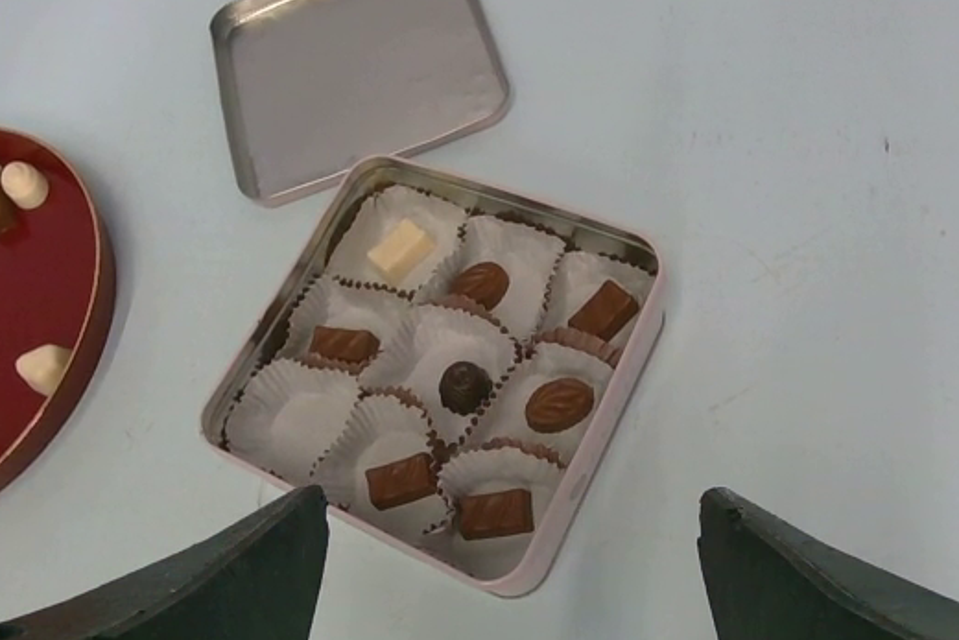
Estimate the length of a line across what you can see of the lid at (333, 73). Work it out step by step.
Physical size ≈ 18.9 cm
Edge pixels: (223, 114), (485, 18)
Size in the image = √((485 - 223)² + (114 - 18)²) = 279 px
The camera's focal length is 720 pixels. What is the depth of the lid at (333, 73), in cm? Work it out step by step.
Depth = focal length · physical size / size in the image = 720 · 18.9 / 279 = 48.8 cm
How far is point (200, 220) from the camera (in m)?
0.46
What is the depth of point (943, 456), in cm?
33.6
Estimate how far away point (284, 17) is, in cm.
51.5
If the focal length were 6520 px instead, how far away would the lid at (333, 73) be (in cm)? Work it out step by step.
Depth = focal length · physical size / size in the image = 6520 · 18.9 / 279 = 441.7 cm
